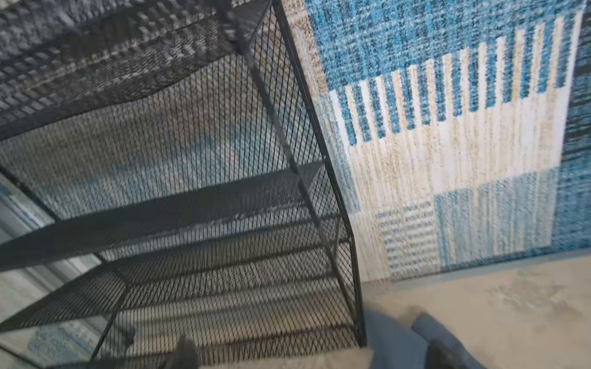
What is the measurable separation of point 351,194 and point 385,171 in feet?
0.152

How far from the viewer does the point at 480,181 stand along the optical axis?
1.052 ft

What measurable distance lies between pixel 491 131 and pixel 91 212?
0.461 metres

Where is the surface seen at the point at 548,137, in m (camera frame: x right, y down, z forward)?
(0.256, -0.045, 0.287)

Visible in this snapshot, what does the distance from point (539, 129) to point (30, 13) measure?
17.56 inches

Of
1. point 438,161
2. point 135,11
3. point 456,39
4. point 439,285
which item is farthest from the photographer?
point 439,285

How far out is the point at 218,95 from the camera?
0.289 m

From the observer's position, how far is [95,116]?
314mm

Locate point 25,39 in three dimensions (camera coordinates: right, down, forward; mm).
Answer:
(-207, -105, 241)

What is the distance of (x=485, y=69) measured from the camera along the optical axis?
260 mm

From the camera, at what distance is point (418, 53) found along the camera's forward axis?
258 mm

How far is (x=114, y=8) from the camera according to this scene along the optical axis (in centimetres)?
22.2

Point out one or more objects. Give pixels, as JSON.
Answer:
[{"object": "black mesh shelf rack", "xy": [223, 209]}]

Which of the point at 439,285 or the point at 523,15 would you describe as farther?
the point at 439,285

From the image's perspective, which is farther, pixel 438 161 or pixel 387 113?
pixel 438 161

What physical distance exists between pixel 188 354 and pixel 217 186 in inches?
10.01

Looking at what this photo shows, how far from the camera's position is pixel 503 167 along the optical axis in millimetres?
310

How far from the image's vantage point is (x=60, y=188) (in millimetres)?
367
